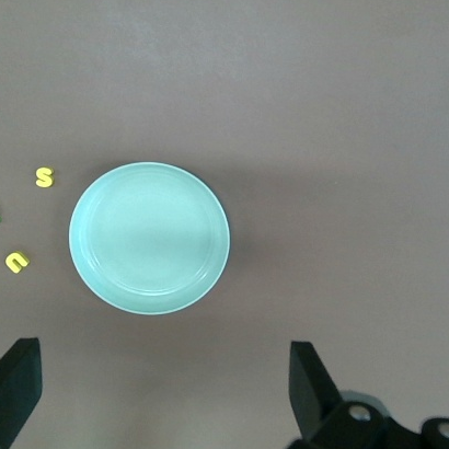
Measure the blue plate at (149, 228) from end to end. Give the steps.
Actual size ≈ 19.7 cm
Endpoints: (69, 238), (229, 238)
Size in the image = 229 - 69 = 160 px
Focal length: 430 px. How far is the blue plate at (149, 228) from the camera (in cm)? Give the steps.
Distance = focal length × actual size / size in the image = 430 × 19.7 / 160 = 52.9 cm
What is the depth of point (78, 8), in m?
0.489
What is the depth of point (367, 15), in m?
0.493
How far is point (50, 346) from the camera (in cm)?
58.2
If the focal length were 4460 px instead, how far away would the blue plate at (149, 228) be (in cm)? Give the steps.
Distance = focal length × actual size / size in the image = 4460 × 19.7 / 160 = 549.1 cm
